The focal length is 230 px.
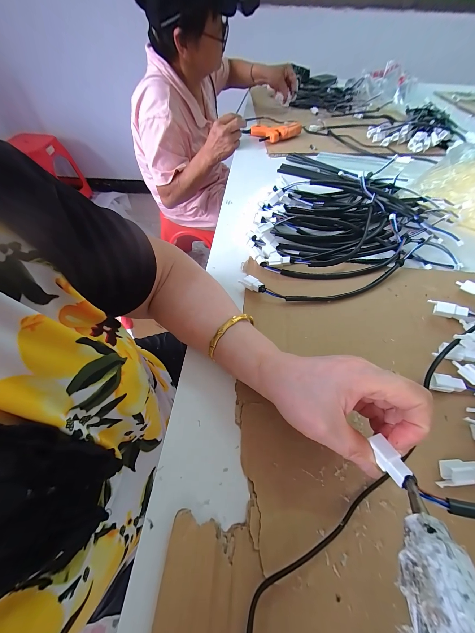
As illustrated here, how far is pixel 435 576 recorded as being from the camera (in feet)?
0.323

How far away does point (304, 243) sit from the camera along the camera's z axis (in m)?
0.381

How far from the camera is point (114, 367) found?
0.588 feet

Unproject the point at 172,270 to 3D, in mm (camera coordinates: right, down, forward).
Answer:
(-71, -50, 247)

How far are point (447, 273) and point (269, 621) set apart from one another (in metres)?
0.453

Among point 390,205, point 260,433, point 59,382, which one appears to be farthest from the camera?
point 390,205

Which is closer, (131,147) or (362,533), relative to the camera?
(362,533)

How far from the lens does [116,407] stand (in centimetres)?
18.3

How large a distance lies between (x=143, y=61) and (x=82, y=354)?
925mm

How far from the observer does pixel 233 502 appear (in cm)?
19.0

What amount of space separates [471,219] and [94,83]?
1.273 m

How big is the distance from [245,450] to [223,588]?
0.282 feet

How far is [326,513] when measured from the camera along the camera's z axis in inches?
7.14

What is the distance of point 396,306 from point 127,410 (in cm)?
34.6

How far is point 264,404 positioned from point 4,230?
230 millimetres

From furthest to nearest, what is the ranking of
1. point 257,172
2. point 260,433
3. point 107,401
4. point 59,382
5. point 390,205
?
point 257,172 → point 390,205 → point 260,433 → point 107,401 → point 59,382

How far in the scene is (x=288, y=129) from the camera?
25.33 inches

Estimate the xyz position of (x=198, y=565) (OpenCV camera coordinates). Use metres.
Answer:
(-0.029, 0.182, 0.165)

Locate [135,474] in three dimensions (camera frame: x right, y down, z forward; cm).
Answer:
(-10.6, 16.5, 23.5)

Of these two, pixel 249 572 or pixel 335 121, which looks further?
pixel 335 121

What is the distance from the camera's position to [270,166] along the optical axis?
1.894 ft

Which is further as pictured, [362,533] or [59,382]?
[362,533]

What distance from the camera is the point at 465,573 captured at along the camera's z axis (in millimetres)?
96
